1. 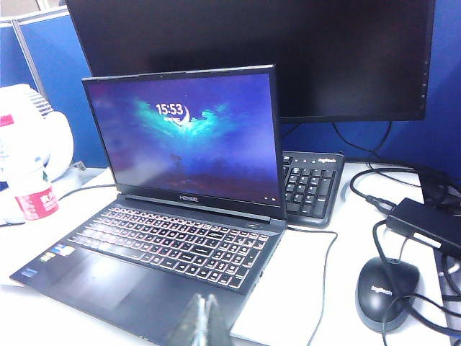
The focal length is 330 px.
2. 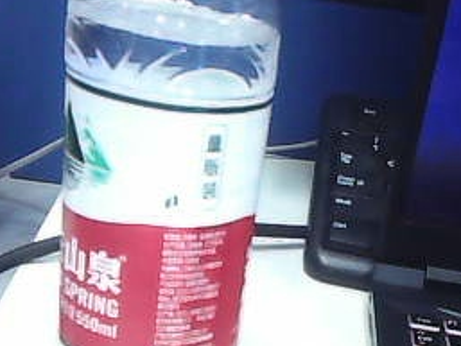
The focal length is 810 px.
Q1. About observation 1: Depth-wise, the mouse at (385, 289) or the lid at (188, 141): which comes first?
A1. the mouse

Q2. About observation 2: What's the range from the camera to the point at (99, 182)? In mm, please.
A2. 241 millimeters

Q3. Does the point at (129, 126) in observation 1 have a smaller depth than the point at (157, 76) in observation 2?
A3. no

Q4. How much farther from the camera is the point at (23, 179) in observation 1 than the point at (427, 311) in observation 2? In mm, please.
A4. 205 millimeters

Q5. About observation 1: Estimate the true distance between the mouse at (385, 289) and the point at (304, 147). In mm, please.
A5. 434 millimeters

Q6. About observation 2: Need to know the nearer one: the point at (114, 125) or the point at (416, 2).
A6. the point at (114, 125)

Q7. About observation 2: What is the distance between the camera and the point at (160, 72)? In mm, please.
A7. 225 millimeters

